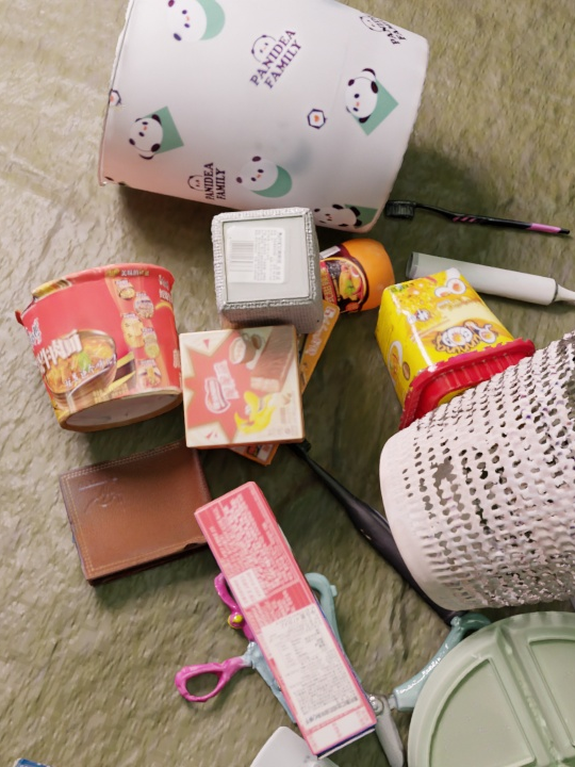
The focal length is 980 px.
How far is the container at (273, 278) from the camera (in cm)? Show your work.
Opposite edges: (299, 207), (299, 334)
Actual span ≈ 10.3 cm
Span in the image = 334 - 207 = 127 px
Depth = focal length · actual span / span in the image = 980 · 10.3 / 127 = 79.5 cm
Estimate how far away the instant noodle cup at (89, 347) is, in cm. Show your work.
Opposite edges: (98, 267), (98, 430)
Actual span ≈ 13.8 cm
Span in the image = 430 - 267 = 163 px
Depth = focal length · actual span / span in the image = 980 · 13.8 / 163 = 83.0 cm
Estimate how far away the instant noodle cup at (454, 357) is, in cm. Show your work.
Opposite edges: (398, 427), (534, 348)
Actual span ≈ 13.9 cm
Span in the image = √((534 - 398)² + (427 - 348)²) = 157 px
Depth = focal length · actual span / span in the image = 980 · 13.9 / 157 = 86.8 cm
